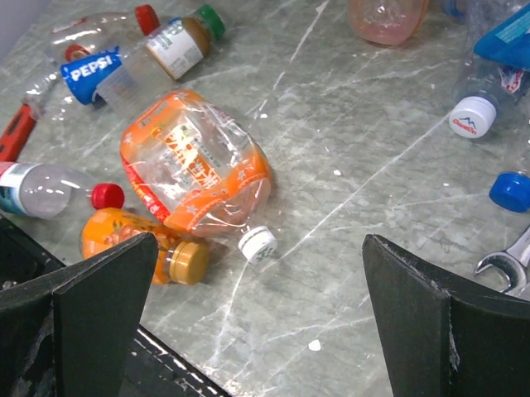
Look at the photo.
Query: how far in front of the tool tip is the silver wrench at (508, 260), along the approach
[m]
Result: Around 0.060 metres.
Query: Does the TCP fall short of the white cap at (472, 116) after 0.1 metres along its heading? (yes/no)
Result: Yes.
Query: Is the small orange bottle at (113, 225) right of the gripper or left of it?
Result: Left.
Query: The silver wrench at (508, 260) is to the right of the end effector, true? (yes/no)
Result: Yes.
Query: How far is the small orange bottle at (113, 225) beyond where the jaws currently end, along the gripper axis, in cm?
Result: Around 11.0 centimetres.
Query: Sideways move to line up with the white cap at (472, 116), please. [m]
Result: Right: 0.166 metres.
